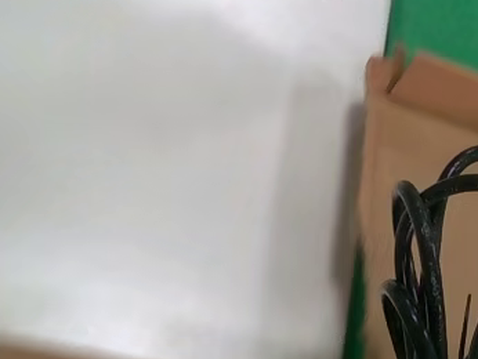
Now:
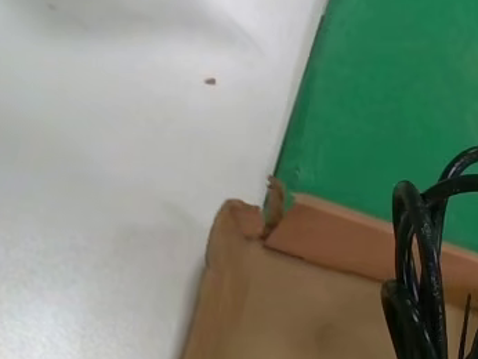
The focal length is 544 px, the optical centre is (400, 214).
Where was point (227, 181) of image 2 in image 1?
[354, 59]
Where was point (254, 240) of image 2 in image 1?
[383, 93]
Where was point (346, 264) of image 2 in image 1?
[444, 111]
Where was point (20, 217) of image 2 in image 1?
[235, 77]
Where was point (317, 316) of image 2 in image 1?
[427, 146]
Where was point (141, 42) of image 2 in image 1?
out of view
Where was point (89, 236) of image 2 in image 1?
[277, 90]
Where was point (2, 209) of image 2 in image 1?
[224, 71]
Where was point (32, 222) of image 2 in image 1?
[243, 80]
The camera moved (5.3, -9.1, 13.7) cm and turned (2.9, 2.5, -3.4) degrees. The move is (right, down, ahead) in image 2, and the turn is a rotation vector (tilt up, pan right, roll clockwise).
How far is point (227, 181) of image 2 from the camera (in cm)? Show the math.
Match in image 1: (354, 59)
Lens distortion: small
Corrected for the turn = (354, 59) rotated by (-2.9, -2.5, 3.4) degrees = (339, 85)
Shift in x = 339 - 227 = 112 px
Pixels from centre = 339 - 400 = -61 px
Depth = (focal length * move right - pixels from centre * move ahead) / shift = (544 * 5.3 - (-61) * 13.7) / 112 = (2883.2 - (-835.7)) / 112 = 3718.9 / 112 = 33.2 cm
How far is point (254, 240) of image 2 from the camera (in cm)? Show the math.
Match in image 1: (383, 93)
Lens distortion: small
Corrected for the turn = (383, 93) rotated by (-2.9, -2.5, 3.4) degrees = (366, 120)
Shift in y = 120 - 240 = -120 px
Pixels from centre = 120 - 214 = -94 px
Depth = (focal length * move down - pixels from centre * move ahead) / shift = (544 * (-9.1) - (-94) * 13.7) / (-120) = (-4950.4 - (-1287.8)) / (-120) = -3662.6 / (-120) = 30.5 cm
